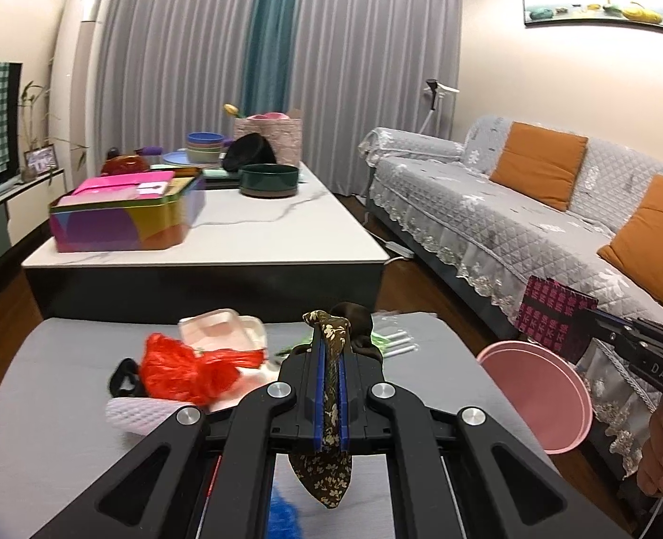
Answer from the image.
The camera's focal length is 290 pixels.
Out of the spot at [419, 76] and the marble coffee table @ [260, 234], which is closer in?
The marble coffee table @ [260, 234]
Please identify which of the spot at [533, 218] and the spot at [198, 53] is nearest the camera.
The spot at [533, 218]
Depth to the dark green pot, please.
604 mm
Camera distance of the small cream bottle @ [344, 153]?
This photo doesn't show any small cream bottle.
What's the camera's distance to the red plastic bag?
249 mm
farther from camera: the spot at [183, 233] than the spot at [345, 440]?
Yes
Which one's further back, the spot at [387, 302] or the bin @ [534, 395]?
The spot at [387, 302]
